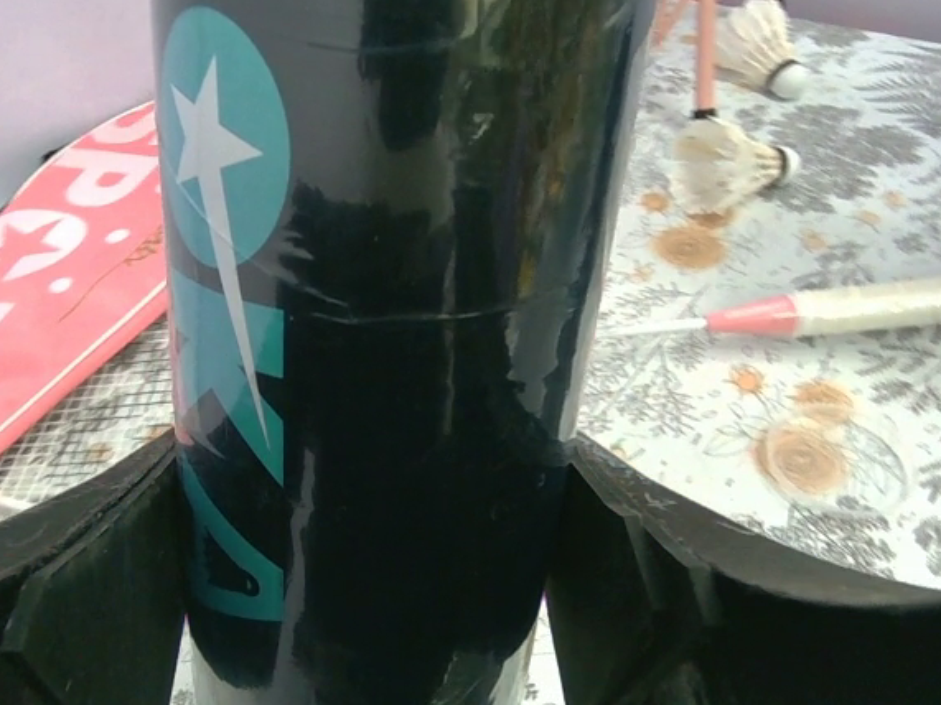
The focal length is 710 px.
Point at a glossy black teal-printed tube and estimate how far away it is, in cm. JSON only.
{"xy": [397, 83], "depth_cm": 7.2}
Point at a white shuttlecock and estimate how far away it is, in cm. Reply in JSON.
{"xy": [757, 55], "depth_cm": 59.2}
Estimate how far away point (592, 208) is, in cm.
8.6
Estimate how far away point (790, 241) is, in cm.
46.4
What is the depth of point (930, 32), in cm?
62.5
